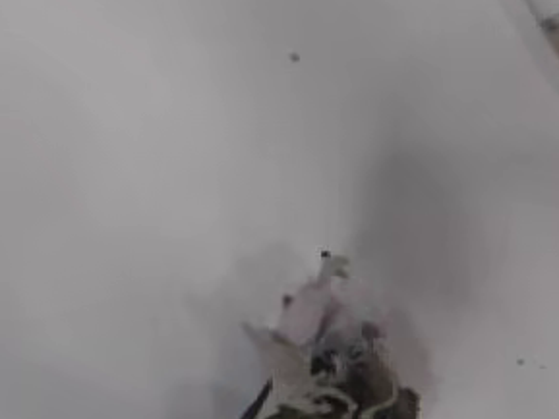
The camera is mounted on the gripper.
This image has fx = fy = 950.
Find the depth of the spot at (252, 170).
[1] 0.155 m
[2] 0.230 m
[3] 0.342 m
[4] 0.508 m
[1]
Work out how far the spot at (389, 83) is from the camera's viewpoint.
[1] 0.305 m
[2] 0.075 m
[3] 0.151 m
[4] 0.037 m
[3]
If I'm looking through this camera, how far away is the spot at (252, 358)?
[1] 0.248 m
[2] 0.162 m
[2]
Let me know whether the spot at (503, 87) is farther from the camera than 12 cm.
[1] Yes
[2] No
[1]
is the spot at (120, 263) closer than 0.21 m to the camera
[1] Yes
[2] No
[1]
